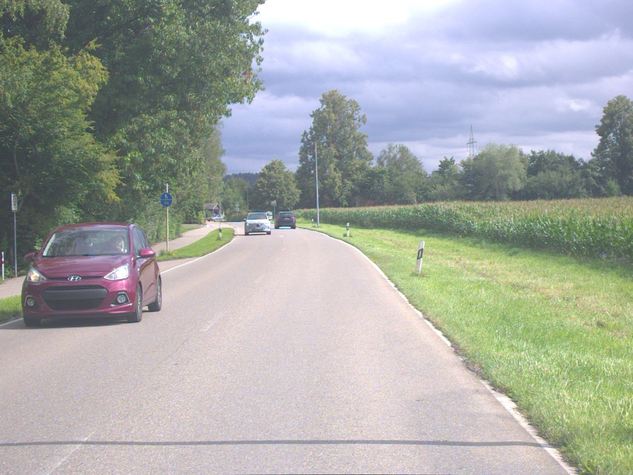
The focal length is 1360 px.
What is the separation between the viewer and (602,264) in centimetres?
3732

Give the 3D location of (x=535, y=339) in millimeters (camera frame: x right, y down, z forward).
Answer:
(2625, 1218, 16237)

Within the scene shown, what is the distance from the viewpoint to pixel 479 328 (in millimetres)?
17672

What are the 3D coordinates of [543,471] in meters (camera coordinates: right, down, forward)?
(1.36, 1.39, 8.10)

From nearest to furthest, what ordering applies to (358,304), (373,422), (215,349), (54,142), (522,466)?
1. (522,466)
2. (373,422)
3. (215,349)
4. (358,304)
5. (54,142)

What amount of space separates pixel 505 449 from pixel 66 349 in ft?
27.1

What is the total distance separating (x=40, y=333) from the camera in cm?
1843

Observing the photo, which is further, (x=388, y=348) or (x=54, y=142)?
(x=54, y=142)

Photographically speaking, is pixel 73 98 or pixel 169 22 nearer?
pixel 73 98

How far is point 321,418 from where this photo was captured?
32.9 feet

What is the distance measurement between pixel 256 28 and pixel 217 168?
1673cm

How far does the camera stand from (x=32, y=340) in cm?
1717

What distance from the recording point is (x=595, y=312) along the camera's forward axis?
72.3ft

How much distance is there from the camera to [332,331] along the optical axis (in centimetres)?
1775

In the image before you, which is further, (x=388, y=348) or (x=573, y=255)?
(x=573, y=255)

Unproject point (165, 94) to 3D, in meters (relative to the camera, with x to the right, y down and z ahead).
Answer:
(-7.14, -6.73, 64.03)

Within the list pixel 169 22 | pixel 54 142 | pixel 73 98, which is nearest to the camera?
pixel 73 98

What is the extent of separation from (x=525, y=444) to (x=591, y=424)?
84 centimetres

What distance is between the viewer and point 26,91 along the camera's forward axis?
3990 centimetres

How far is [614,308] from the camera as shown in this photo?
23202 mm

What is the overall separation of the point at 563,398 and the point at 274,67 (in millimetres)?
51066

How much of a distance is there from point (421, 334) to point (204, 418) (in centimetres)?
741

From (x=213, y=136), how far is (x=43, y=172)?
1888 cm
